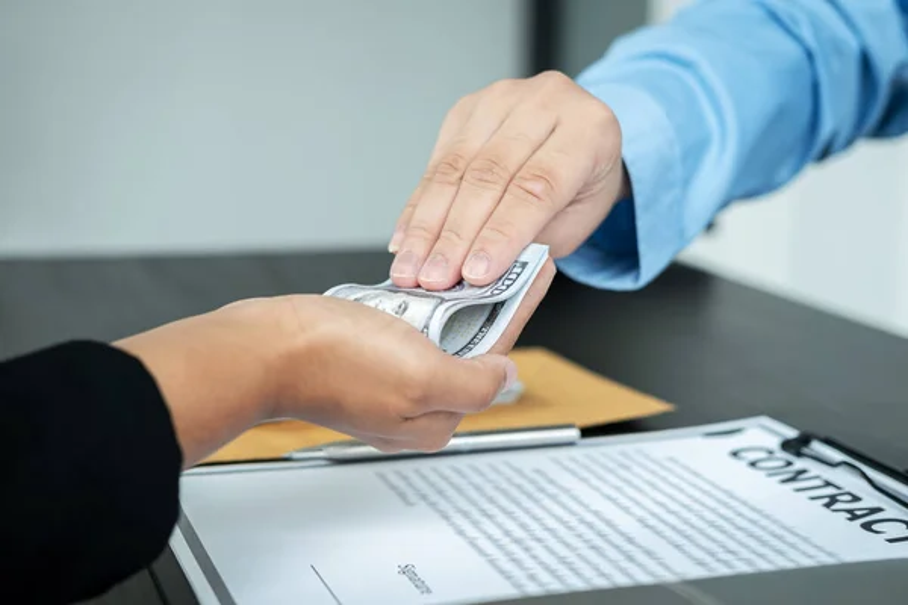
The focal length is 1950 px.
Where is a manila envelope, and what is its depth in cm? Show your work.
Position in the image: (533, 407)
Opposite edges: (206, 462), (665, 403)
Size in the image = sqrt((665 - 206)^2 + (462 - 403)^2) = 463 px
True size: about 20.4 cm
Depth = focal length * true size / size in the image = 1950 * 20.4 / 463 = 85.9 cm
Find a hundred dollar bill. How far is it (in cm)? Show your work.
Position in the image: (456, 306)
Opposite edges: (326, 295), (522, 298)
Size in the image = sqrt((522 - 326)^2 + (298 - 295)^2) = 196 px
True size: about 7.5 cm
Depth = focal length * true size / size in the image = 1950 * 7.5 / 196 = 74.6 cm
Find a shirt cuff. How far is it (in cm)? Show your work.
Position in the image: (648, 206)
Opposite edges: (624, 289), (648, 96)
Size in the image = sqrt((648 - 624)^2 + (289 - 96)^2) = 194 px
True size: about 9.6 cm
Depth = focal length * true size / size in the image = 1950 * 9.6 / 194 = 96.5 cm
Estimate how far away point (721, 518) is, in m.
0.709
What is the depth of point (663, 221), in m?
0.962
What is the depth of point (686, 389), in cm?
89.0
